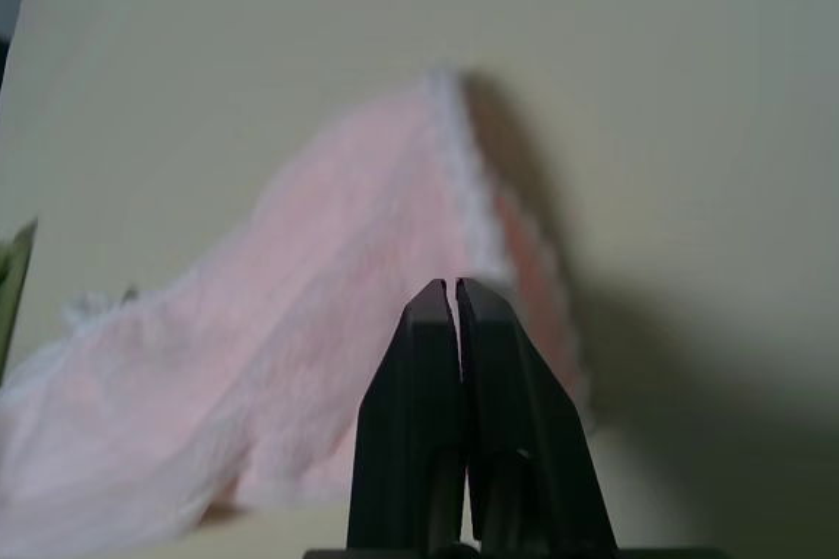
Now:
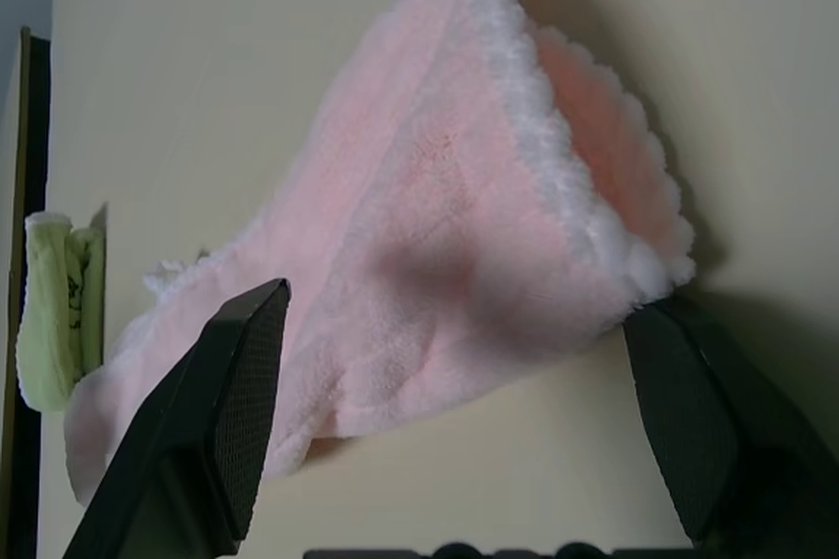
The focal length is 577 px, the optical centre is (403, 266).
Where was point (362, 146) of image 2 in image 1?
[302, 229]
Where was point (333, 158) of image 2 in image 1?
[273, 234]
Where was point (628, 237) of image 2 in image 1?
hidden
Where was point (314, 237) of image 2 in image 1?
[242, 304]
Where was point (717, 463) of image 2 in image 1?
on the gripper
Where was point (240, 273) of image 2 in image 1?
[163, 325]
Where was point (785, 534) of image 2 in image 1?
on the gripper
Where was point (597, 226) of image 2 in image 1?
hidden
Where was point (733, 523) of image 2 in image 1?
on the gripper
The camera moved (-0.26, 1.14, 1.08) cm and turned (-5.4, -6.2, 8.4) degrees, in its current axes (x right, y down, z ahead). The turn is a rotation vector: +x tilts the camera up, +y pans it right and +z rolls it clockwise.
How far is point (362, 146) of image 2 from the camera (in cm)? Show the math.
Same point in image 1: (302, 229)
Lens distortion: small
Without the rotation = (302, 229) rotated by (5.4, 6.2, -8.4) degrees = (356, 186)
Parallax in y = 186 - 146 = 40 px
Pixels from centre = 186 - 266 = -80 px
Depth = (focal length · move down - pixels from centre · move ahead) / parallax = (577 · 1.14 - (-80) · 1.08) / 40 = (657.78 - (-86.4)) / 40 = 744.18 / 40 = 18.6 cm
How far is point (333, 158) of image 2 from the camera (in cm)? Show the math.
Same point in image 1: (273, 234)
Lens distortion: small
Without the rotation = (273, 234) rotated by (5.4, 6.2, -8.4) degrees = (329, 195)
Parallax in y = 195 - 158 = 37 px
Pixels from centre = 195 - 266 = -71 px
Depth = (focal length · move down - pixels from centre · move ahead) / parallax = (577 · 1.14 - (-71) · 1.08) / 37 = (657.78 - (-76.68)) / 37 = 734.46 / 37 = 19.9 cm
